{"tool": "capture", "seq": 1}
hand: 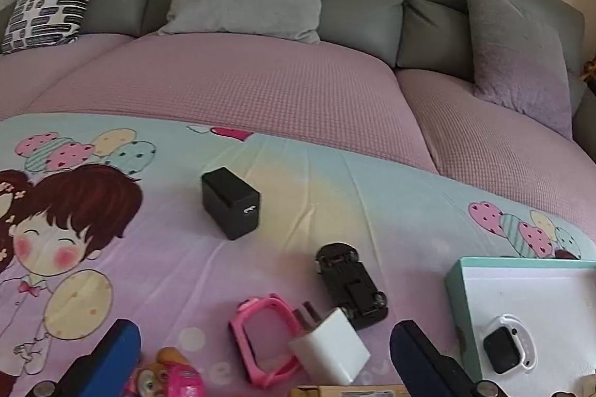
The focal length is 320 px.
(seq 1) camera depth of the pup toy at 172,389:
6.2 inches
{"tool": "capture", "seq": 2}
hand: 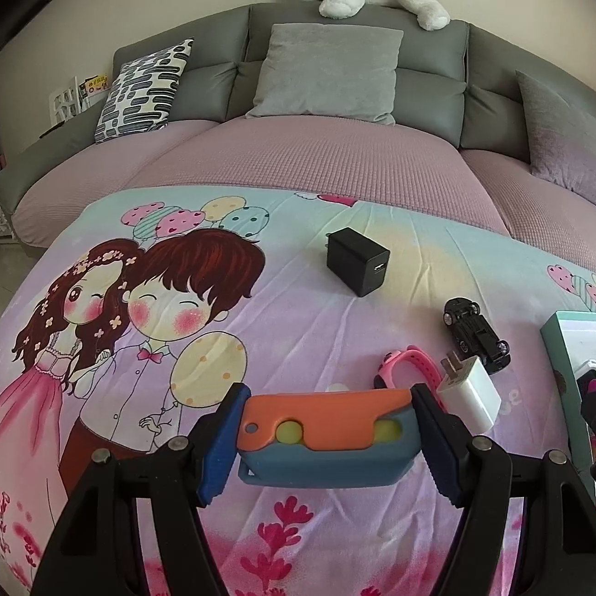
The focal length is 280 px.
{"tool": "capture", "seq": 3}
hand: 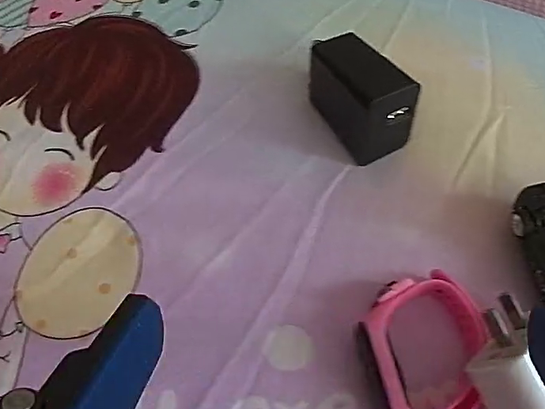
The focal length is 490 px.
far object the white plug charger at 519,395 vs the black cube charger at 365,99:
The black cube charger
